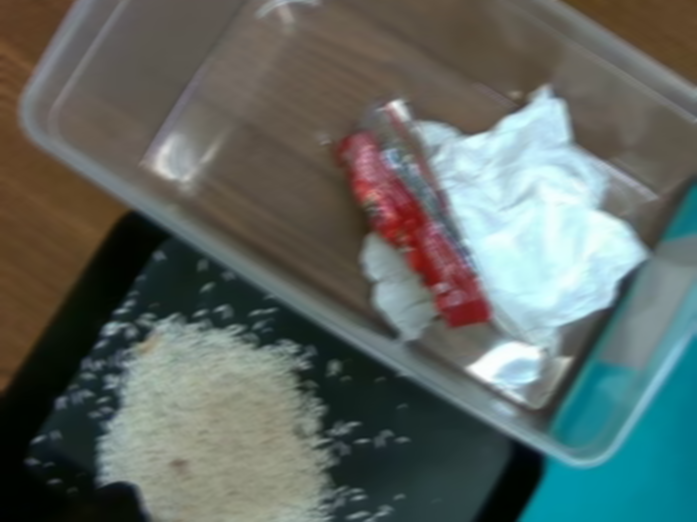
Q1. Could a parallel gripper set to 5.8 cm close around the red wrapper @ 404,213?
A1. yes

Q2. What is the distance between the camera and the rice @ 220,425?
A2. ~35.3 cm

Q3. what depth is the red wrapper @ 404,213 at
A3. ~32.5 cm

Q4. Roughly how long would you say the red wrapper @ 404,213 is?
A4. ~11.9 cm

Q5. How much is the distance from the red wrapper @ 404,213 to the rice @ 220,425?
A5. ~16.6 cm

